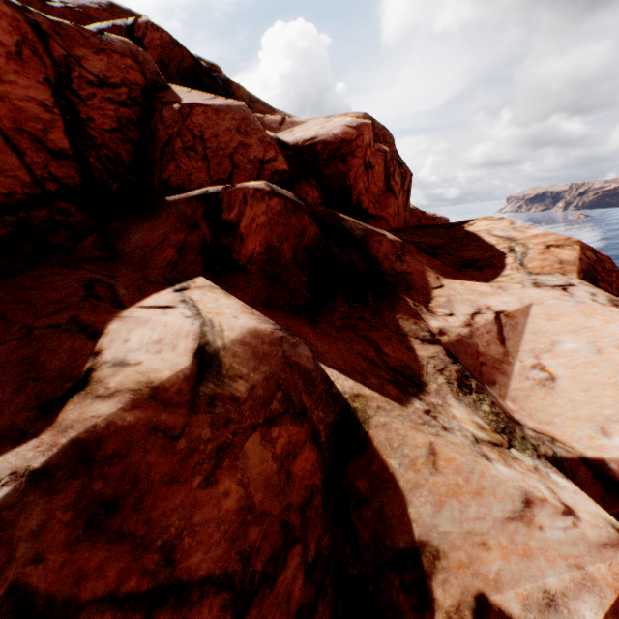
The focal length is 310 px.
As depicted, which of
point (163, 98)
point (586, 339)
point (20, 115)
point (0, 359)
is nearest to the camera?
point (0, 359)

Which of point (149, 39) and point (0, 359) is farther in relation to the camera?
point (149, 39)

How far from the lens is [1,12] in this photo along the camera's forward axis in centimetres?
933

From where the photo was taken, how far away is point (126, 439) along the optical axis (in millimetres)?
3518

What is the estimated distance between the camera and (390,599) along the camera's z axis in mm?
3986

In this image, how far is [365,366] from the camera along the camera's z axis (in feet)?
23.1

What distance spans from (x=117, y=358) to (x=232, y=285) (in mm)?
4112

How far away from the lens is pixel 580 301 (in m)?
9.76

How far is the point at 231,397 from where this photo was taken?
429 centimetres

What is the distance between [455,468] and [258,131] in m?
13.0

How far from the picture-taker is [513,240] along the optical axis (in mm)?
13695

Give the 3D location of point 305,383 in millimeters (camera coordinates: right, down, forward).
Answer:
(-71, 1202, 5027)

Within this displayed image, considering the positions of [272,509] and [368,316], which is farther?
[368,316]

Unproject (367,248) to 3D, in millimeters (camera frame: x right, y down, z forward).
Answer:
(2016, -2152, 10844)

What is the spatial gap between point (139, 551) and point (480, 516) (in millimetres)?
4366

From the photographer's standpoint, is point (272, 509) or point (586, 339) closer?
point (272, 509)

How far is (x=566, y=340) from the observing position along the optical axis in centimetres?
864

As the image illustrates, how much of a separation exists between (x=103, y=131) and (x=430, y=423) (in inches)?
561

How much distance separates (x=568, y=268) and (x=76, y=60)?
63.8 ft

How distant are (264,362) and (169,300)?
92.6 inches

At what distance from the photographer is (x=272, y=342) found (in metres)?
5.16

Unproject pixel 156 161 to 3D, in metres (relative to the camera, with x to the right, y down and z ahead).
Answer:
(-5.85, -5.67, 11.81)

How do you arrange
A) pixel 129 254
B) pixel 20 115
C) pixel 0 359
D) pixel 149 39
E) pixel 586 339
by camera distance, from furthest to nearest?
1. pixel 149 39
2. pixel 20 115
3. pixel 586 339
4. pixel 129 254
5. pixel 0 359
